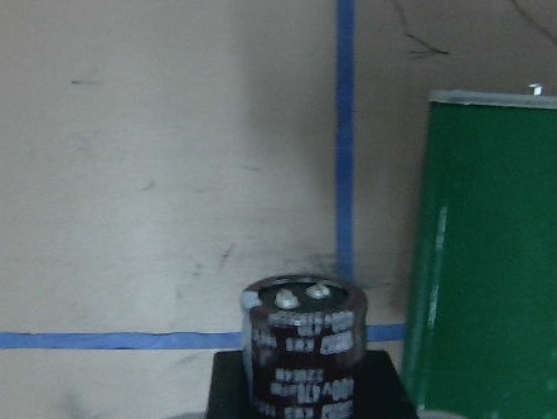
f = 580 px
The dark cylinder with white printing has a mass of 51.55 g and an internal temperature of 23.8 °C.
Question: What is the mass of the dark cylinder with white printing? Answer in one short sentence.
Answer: The dark cylinder has a mass of 51.55 g.

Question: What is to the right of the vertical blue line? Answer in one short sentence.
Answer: A green rectangular object with a pale edge is to the right of the vertical blue line.

Question: The capacitor at (x=303, y=359) and the spot at (x=507, y=408): which is further from the camera?
Answer: The spot at (x=507, y=408)

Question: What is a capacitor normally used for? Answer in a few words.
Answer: Storing electrical charge

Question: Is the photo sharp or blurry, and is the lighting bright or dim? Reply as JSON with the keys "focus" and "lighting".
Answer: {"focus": "blurry", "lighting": "dim"}

